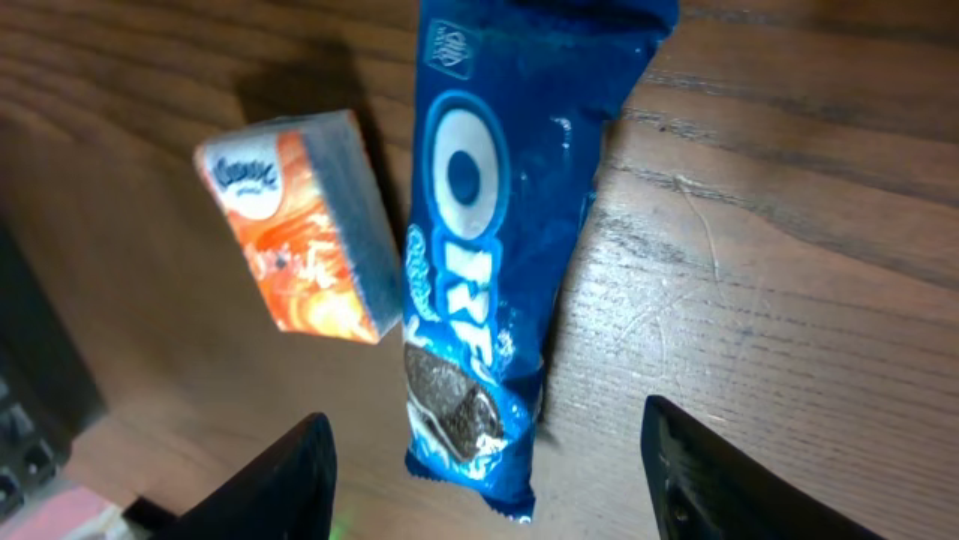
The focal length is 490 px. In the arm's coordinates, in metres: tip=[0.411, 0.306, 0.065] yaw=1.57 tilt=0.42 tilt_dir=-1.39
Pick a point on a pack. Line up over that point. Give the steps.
Pack: pixel (495, 270)
Where the gripper would land: (539, 331)
Gap right in the picture: about -0.011 m
Gap up in the picture: about 0.019 m
Picture right, in the arm's axes = (cos(yaw), sin(yaw)) = (cos(1.57), sin(1.57)) = (0.001, 1.000)
Picture up, in the arm's axes = (-sin(yaw), cos(yaw)) = (-1.000, 0.001)
Move = gap right * picture right + gap up * picture up = -0.011 * (0.001, 1.000) + 0.019 * (-1.000, 0.001) = (-0.019, -0.011) m
Target = tip + move = (0.411, 0.306) + (-0.019, -0.011) = (0.392, 0.295) m
Distance to move = sqrt((-0.019)^2 + (-0.011)^2) = 0.022 m
Lined up before moving (within 0.02 m)? 0.022 >= 0.02, so no
